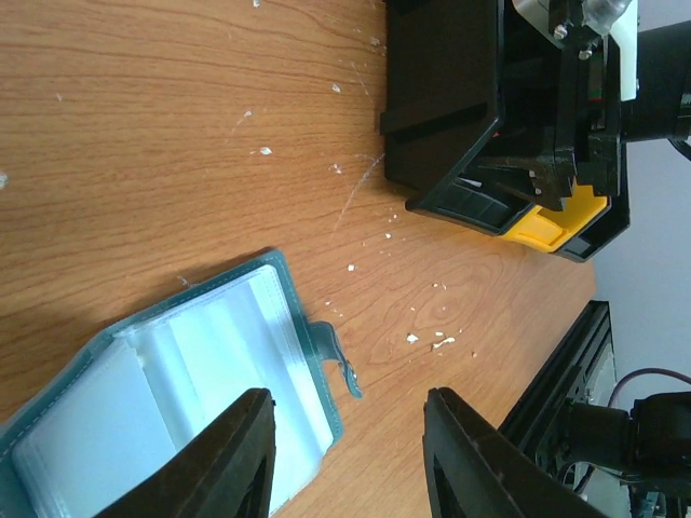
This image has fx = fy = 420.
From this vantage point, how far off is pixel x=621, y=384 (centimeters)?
69.0 cm.

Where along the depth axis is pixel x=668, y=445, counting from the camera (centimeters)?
38.2 cm.

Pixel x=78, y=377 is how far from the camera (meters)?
0.129 m.

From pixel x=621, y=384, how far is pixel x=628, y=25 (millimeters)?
674 mm.

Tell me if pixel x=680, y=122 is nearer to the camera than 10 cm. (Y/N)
N.

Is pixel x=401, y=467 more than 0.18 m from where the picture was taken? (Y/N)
Y.

